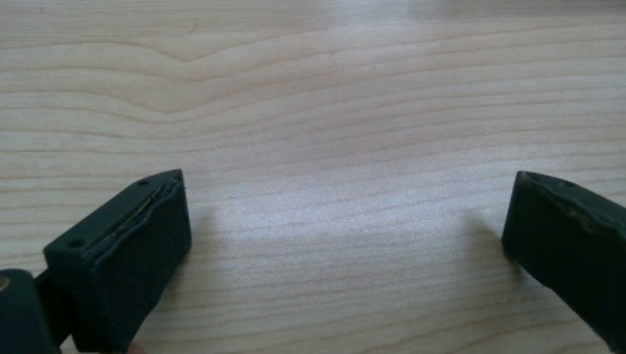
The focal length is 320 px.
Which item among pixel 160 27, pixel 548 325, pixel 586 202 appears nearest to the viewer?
pixel 586 202

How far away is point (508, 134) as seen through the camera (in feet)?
0.36

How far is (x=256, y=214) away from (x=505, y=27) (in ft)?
0.41

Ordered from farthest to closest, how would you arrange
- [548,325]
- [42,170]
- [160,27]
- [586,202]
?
[160,27] > [42,170] > [548,325] > [586,202]

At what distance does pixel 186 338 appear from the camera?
0.283ft

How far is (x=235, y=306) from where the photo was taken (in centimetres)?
8.9

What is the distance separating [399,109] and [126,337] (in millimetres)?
102

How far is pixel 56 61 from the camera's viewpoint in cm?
12.6

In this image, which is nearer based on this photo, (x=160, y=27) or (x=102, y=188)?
(x=102, y=188)

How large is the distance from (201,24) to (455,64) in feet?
0.34

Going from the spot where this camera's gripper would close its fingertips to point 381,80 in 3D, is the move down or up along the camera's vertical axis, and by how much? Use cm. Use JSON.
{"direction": "up", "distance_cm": 3.8}

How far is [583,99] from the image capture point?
4.57 inches

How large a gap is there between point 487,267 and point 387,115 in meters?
0.06

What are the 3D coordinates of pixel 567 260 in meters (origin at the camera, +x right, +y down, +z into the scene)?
(0.053, 0.017, 0.067)

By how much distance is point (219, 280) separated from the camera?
92 mm

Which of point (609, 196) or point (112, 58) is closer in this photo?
point (609, 196)

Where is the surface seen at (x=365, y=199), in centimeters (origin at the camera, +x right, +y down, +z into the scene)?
(1.7, 0.7, 10.2)

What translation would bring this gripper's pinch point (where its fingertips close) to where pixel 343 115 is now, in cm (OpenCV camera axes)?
(0.1, -2.4, 0.3)

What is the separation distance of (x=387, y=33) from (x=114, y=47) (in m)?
0.11

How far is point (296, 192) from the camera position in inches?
4.05

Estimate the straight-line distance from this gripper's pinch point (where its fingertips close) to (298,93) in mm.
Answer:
37

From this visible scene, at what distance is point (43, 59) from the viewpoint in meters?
0.13

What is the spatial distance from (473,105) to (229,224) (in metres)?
0.10

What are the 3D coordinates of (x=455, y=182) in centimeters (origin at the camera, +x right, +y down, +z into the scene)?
(4.6, 0.2, 10.4)

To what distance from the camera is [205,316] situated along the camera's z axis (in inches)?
3.48

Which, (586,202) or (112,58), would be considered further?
(112,58)

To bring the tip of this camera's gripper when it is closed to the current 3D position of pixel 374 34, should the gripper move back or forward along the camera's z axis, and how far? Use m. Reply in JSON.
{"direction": "forward", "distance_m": 0.018}
